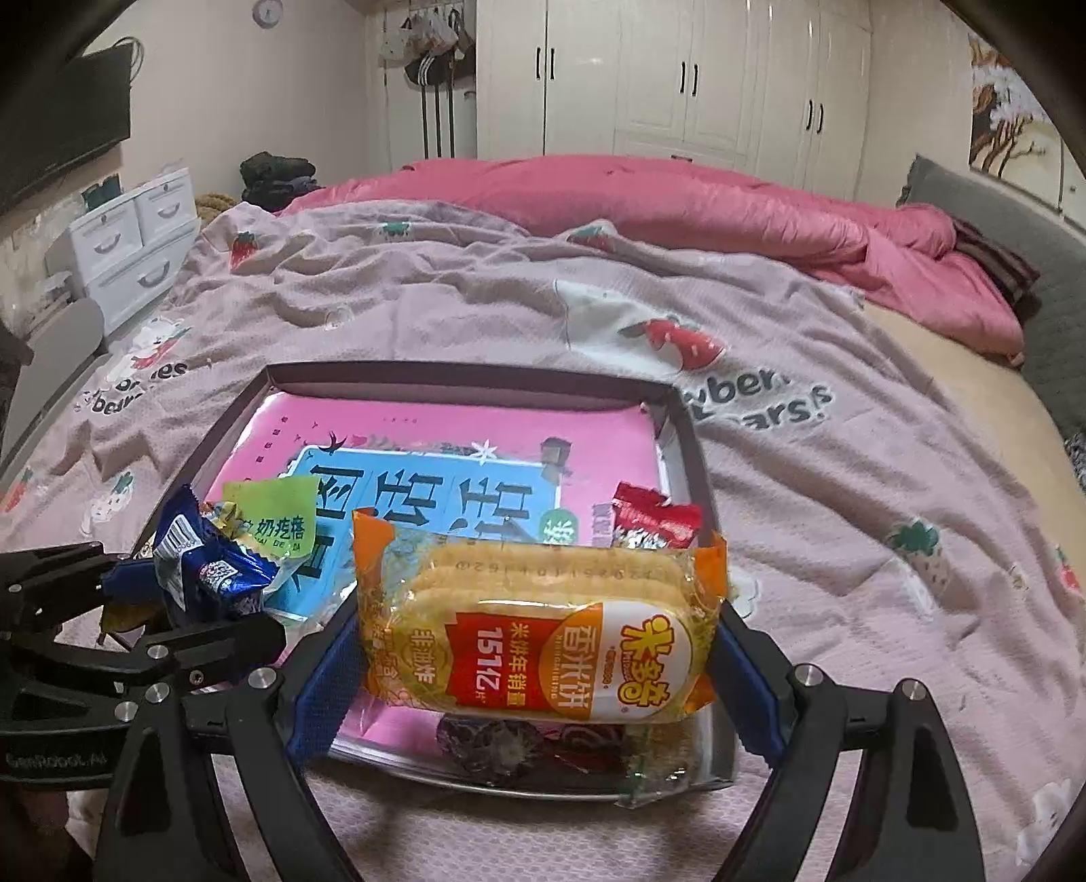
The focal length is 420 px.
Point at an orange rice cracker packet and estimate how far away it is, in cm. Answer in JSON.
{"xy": [543, 637], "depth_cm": 8.7}
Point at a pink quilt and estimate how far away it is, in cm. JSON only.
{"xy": [645, 203], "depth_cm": 52.3}
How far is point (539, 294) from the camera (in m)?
0.340
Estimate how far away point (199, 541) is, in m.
0.106
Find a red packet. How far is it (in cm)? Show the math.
Pixel: (651, 523)
Opposite edges: (613, 510), (698, 533)
Span in pixels = √((698 − 613)² + (533 − 510)²) = 88 px
Real span ≈ 3.6 cm
Depth = focal length × real span ÷ span in pixels = 420 × 3.6 ÷ 88 = 17.2 cm
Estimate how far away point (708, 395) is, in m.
0.283
